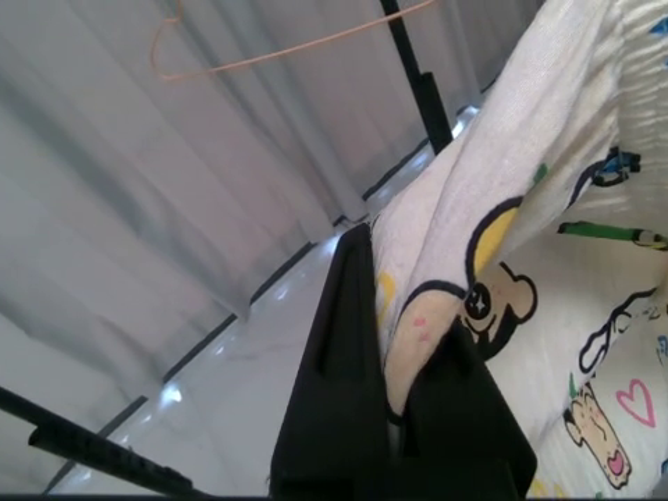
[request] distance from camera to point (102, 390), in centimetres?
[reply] ~144.6 cm
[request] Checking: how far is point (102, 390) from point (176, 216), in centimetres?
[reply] ~61.8 cm
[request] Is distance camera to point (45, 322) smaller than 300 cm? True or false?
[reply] true
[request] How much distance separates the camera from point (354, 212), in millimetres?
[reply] ~1625 mm
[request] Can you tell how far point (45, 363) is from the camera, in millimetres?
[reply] ~1308 mm
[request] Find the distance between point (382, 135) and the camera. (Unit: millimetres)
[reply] ~1657 mm
